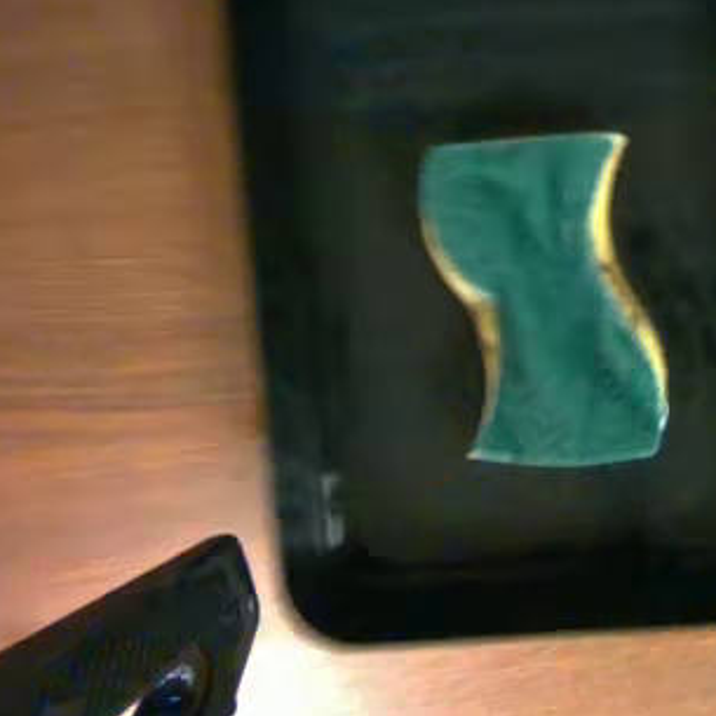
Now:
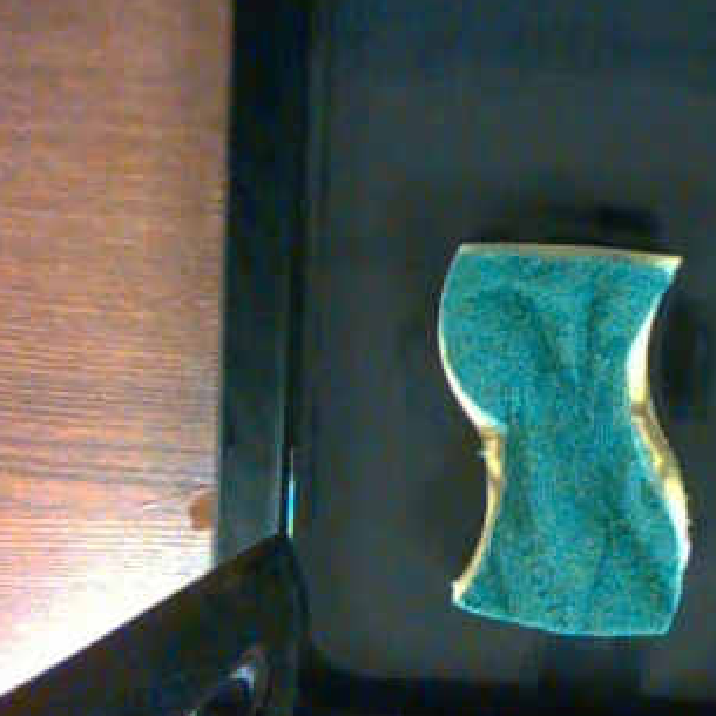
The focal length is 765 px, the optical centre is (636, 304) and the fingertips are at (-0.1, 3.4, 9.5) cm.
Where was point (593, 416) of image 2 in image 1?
[565, 275]
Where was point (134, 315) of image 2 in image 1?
[172, 259]
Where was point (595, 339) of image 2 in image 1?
[558, 208]
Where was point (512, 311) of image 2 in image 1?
[484, 192]
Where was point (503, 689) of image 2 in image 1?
[523, 527]
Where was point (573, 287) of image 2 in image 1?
[532, 165]
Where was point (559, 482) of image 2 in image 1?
[545, 337]
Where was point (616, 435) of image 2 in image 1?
[587, 289]
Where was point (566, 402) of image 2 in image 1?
[541, 266]
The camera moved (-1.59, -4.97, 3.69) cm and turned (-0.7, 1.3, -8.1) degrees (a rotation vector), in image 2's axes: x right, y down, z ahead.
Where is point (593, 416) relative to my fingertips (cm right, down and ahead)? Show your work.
Same point in image 1: (565, 275)
Lens distortion: small
Without the rotation = (565, 275) rotated by (0.7, -1.3, 8.1) degrees = (553, 255)
Shift in y = 255 − 416 = -161 px
Pixels from centre = 255 − 304 = -49 px
Depth = (focal length × move down − pixels from centre × move ahead) ÷ shift = (765 × (-4.97) − (-49) × 3.69) ÷ (-161) = (-3802.05 − (-180.81)) ÷ (-161) = -3621.24 ÷ (-161) = 22.5 cm
Right of the camera = (x − centre x) × depth ÷ focal length = (593 − 636) × 22.5 ÷ 765 = -1.3 cm
Down from the camera = (y − centre y) × depth ÷ focal length = (416 − 304) × 22.5 ÷ 765 = 3.3 cm
From the fingertips = (right, down, depth) − fingertips = (-1.3, 3.3, 22.5) − (-0.1, 3.4, 9.5) = (-1.2, -0.1, 13.0) cm
Between the fingers? no
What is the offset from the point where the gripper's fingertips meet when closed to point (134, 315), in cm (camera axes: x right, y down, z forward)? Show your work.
Same point in image 1: (172, 259)
Lens distortion: small
Without the rotation = (172, 259) rotated by (0.7, -1.3, 8.1) degrees = (159, 182)
Shift in y = 182 − 315 = -133 px
Pixels from centre = 182 − 304 = -122 px
Depth = (focal length × move down − pixels from centre × move ahead) ÷ shift = (765 × (-4.97) − (-122) × 3.69) ÷ (-133) = (-3802.05 − (-450.18)) ÷ (-133) = -3351.87 ÷ (-133) = 25.2 cm
Right of the camera ≈ -16.7 cm
Down from the camera ≈ 0.4 cm
From the fingertips = (right, down, depth) − fingertips = (-16.7, 0.4, 25.2) − (-0.1, 3.4, 9.5) = (-16.6, -3.0, 15.7) cm
Between the fingers? no
